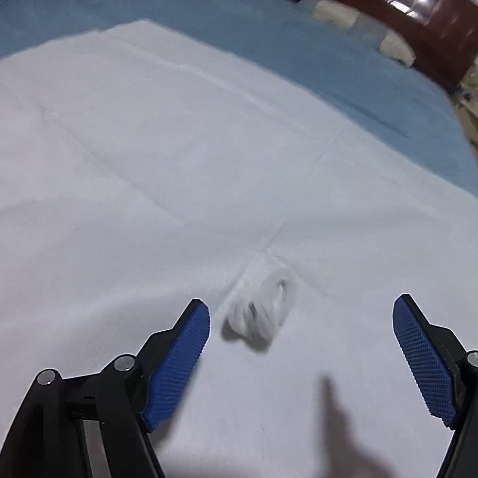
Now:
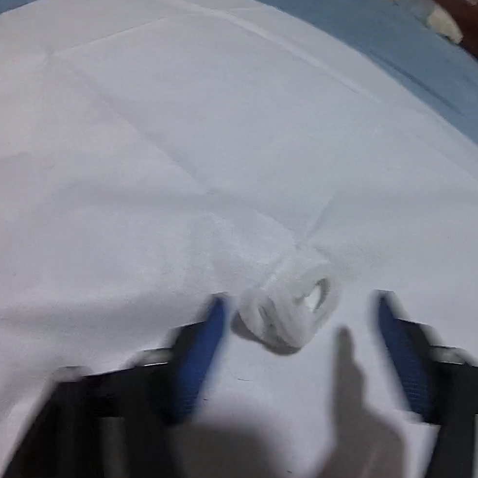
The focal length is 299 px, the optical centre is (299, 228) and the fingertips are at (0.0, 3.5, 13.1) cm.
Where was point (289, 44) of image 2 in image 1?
[243, 95]
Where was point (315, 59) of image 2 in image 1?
[270, 106]
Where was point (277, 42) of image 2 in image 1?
[233, 94]
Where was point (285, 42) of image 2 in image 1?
[239, 92]
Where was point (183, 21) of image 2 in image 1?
[153, 77]
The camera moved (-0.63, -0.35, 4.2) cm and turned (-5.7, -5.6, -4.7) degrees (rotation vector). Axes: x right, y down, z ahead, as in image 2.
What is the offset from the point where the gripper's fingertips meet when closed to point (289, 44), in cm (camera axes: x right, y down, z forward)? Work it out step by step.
In image 1: (243, 95)
Lens distortion: too large to triangulate
Depth ~ 25.2 cm
Right of the camera ~ -1.0 cm
Down from the camera ~ -17.9 cm
Offset = (right, down, depth) - fingertips = (-1.0, -17.9, 25.2) - (0.0, 3.5, 13.1) = (-1.0, -21.4, 12.1) cm
Between the fingers? no
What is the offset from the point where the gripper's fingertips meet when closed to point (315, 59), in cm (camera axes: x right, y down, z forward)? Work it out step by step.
In image 1: (270, 106)
Lens distortion: too large to triangulate
Depth ~ 25.3 cm
Right of the camera ~ 1.5 cm
Down from the camera ~ -16.2 cm
Offset = (right, down, depth) - fingertips = (1.5, -16.2, 25.3) - (0.0, 3.5, 13.1) = (1.5, -19.7, 12.2) cm
Between the fingers? no
